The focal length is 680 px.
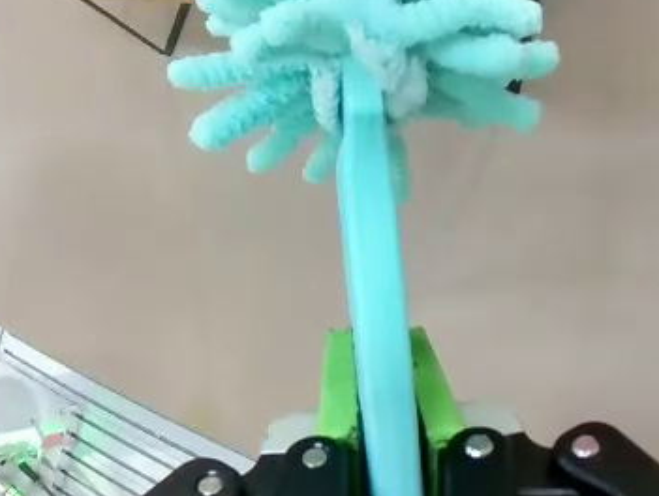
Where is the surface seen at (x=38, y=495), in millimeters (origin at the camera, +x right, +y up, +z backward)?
(-397, -351, -851)

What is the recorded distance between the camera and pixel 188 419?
656mm

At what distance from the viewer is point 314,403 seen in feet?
2.001

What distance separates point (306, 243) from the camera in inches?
25.09

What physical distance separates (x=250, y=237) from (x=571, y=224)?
301 mm

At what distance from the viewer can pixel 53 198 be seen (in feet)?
2.516

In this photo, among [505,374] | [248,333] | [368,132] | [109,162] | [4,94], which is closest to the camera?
[368,132]

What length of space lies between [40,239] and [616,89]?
2.120 ft

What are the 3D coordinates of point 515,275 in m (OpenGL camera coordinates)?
(0.157, -0.024, -0.563)

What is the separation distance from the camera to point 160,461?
81.5 cm

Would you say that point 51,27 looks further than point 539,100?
Yes

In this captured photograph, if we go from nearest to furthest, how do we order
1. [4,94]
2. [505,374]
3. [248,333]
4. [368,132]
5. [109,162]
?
1. [368,132]
2. [505,374]
3. [248,333]
4. [109,162]
5. [4,94]

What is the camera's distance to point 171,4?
2.438 feet

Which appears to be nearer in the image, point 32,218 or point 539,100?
point 539,100

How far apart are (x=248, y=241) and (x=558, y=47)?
0.344m

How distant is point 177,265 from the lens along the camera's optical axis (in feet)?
2.252

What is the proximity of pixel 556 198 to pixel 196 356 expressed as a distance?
1.219 ft

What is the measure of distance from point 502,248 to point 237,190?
26.7cm

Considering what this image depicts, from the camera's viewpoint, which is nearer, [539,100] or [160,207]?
[539,100]

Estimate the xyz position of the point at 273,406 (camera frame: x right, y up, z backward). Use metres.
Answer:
(-0.051, -0.148, -0.624)

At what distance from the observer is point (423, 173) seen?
604 millimetres

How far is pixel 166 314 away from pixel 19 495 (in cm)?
40.4

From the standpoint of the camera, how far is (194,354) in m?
0.664
